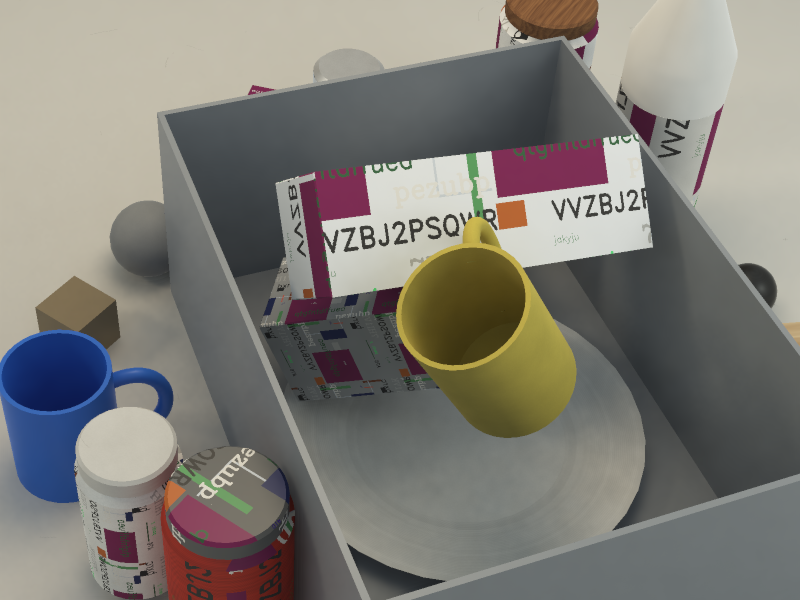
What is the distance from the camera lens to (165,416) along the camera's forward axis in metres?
0.939

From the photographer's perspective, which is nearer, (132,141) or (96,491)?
(96,491)

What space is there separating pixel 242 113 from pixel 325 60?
0.370ft

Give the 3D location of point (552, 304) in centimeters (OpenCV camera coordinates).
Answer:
(11.5, 0.3, 107.6)

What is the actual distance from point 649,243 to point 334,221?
0.715ft

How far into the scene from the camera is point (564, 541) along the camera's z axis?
91.3 cm

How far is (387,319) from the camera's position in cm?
90.3

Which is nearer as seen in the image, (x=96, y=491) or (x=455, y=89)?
(x=96, y=491)

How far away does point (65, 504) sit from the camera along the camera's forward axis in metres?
0.928

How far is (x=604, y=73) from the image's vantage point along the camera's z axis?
1.284 m

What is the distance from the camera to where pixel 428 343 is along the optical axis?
82.7cm

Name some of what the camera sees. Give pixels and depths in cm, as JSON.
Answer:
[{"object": "box", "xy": [437, 199], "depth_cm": 85.5}, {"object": "jar", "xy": [228, 528], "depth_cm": 76.1}]

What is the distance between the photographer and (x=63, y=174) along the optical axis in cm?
114.7

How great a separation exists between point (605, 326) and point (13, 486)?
43.8cm

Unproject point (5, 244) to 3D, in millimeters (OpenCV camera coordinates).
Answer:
(-301, -42, 1088)

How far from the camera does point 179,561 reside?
2.542 feet

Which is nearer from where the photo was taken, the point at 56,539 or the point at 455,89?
the point at 56,539

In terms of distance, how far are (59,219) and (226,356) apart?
27.8 centimetres
